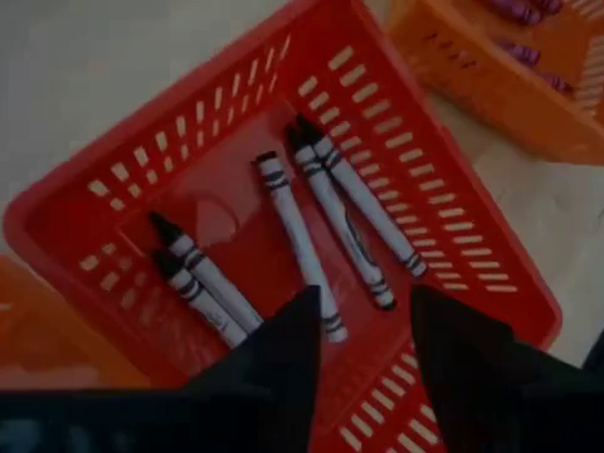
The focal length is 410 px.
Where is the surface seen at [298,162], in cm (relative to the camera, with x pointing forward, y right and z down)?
(17.1, -0.1, -2.6)

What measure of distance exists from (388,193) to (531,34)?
0.443 ft

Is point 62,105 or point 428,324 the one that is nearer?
point 428,324

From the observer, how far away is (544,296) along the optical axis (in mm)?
156

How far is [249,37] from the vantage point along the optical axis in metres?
0.112

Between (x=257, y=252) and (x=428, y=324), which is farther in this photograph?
(x=257, y=252)

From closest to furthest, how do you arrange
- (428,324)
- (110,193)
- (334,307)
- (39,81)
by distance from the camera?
(428,324)
(110,193)
(39,81)
(334,307)

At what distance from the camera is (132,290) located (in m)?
0.153

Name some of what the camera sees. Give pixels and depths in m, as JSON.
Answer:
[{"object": "red basket", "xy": [78, 200], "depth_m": 0.111}]

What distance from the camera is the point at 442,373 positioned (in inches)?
3.22

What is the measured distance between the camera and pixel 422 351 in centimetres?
9.3

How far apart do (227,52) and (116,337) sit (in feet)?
0.260

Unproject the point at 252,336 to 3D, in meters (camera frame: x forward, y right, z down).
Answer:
(0.072, -0.009, 0.019)

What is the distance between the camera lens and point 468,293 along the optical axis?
0.183 m

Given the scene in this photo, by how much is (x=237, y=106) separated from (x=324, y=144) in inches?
1.63

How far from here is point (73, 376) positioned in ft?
0.497

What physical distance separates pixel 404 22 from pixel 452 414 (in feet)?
0.435

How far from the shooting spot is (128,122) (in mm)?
102
